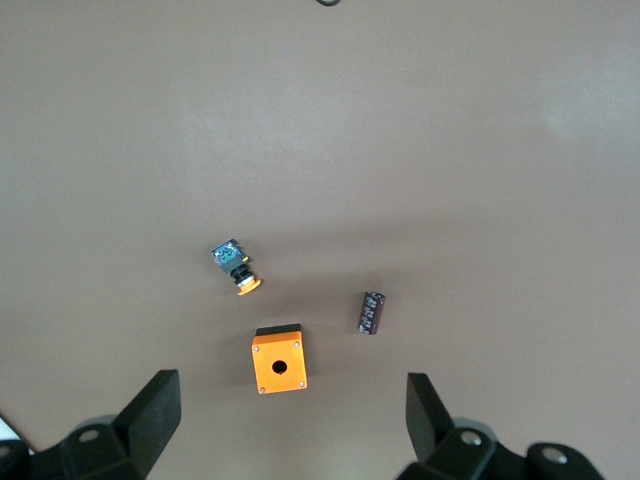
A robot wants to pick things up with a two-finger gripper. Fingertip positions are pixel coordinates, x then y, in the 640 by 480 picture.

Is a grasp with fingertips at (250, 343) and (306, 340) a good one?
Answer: Yes

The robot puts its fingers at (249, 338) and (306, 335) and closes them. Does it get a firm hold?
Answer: Yes

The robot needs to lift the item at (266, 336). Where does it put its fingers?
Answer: [[251, 361], [310, 354]]

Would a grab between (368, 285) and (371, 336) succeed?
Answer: Yes

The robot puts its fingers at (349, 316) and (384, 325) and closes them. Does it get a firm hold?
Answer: Yes

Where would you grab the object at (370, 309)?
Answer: [[355, 307], [384, 314]]

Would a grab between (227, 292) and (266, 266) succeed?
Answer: Yes

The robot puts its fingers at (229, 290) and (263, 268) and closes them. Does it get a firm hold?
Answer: Yes

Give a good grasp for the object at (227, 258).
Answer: [[222, 274], [254, 254]]

